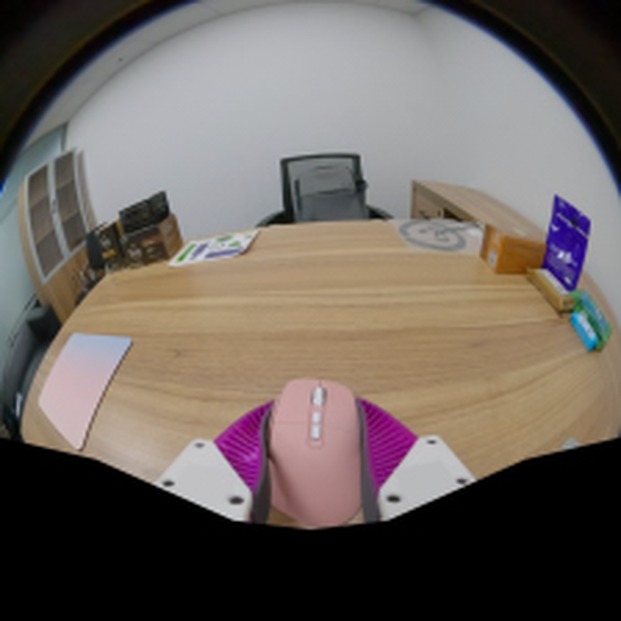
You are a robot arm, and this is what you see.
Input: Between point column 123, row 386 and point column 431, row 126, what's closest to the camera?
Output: Point column 123, row 386.
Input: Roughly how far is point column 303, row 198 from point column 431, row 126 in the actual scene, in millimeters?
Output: 1132 millimeters.
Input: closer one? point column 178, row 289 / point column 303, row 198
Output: Point column 178, row 289.
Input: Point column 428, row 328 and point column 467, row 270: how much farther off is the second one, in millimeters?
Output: 93 millimeters.
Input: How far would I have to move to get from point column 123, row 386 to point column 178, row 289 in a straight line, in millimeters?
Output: 215 millimeters.
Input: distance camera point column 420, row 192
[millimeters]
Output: 1041 millimeters.
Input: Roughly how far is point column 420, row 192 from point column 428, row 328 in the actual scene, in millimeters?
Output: 1078 millimeters.
